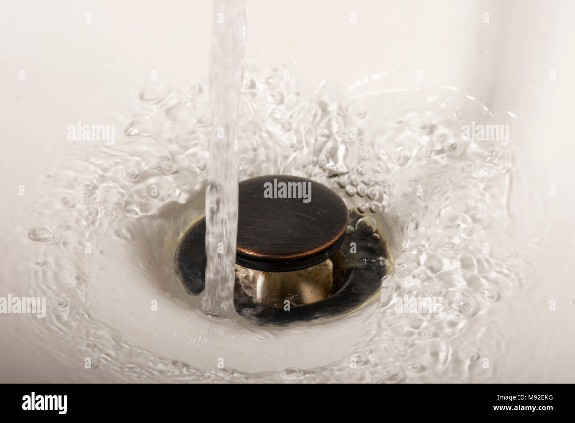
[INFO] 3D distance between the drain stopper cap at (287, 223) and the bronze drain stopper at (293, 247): 1.0 centimetres
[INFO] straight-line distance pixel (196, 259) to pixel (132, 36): 8.1 centimetres
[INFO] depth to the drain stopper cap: 26.0 centimetres
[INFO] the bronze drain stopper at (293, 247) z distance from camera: 25.3 centimetres
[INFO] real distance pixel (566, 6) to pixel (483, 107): 4.2 centimetres
